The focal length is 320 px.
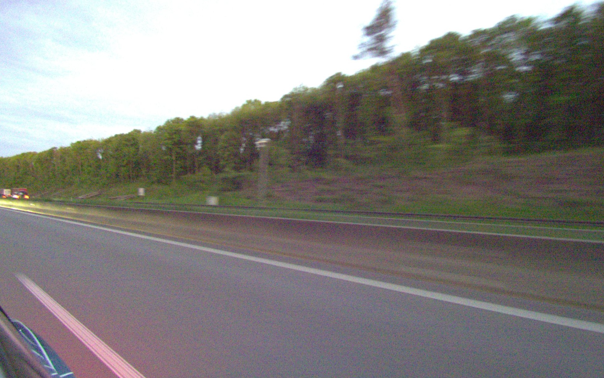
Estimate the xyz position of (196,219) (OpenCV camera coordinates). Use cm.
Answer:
(-330, 93, 997)

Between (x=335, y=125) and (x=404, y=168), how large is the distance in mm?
40519

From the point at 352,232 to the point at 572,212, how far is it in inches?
888

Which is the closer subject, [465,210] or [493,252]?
[493,252]

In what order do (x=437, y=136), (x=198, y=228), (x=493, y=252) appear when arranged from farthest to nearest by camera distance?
(x=437, y=136) → (x=198, y=228) → (x=493, y=252)

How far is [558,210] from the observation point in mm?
22070

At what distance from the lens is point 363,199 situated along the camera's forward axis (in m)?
33.7

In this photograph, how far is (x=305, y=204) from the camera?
37.1 m

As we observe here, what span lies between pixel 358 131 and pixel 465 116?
21.0m

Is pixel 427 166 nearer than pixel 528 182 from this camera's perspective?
No

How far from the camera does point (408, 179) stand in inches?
1323

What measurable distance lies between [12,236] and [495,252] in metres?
14.3

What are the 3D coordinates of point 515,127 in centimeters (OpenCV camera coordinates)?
(3624, -1009, 5531)

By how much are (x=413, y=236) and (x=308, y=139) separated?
241ft

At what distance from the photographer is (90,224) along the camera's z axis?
600 inches

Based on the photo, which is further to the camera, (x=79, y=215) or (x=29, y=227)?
(x=79, y=215)

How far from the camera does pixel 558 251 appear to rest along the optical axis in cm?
437

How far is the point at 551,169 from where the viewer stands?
26.8 metres

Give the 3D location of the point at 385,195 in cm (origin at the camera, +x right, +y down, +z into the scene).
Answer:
(841, 65, 3267)

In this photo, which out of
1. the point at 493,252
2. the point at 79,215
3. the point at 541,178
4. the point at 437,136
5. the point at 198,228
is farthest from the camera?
the point at 437,136

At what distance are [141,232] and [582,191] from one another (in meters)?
28.9

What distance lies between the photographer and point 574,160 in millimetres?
26830

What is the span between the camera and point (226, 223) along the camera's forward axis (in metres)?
8.99
